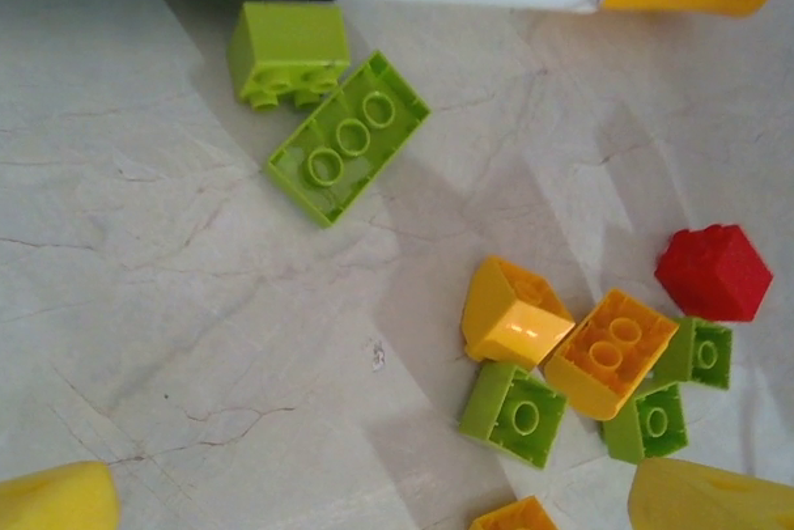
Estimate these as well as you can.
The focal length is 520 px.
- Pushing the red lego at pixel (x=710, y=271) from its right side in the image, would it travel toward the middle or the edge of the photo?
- the middle
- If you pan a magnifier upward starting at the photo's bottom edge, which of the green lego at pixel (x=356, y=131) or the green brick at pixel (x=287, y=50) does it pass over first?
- the green lego
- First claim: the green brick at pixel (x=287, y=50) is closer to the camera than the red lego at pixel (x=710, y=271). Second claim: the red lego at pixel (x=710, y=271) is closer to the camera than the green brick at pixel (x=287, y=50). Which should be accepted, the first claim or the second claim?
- the first claim
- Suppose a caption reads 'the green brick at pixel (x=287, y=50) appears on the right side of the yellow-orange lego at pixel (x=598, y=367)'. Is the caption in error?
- yes
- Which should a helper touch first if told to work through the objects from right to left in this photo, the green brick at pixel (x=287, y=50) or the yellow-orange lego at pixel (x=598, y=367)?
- the yellow-orange lego
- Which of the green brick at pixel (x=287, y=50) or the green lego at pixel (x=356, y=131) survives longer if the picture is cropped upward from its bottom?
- the green brick
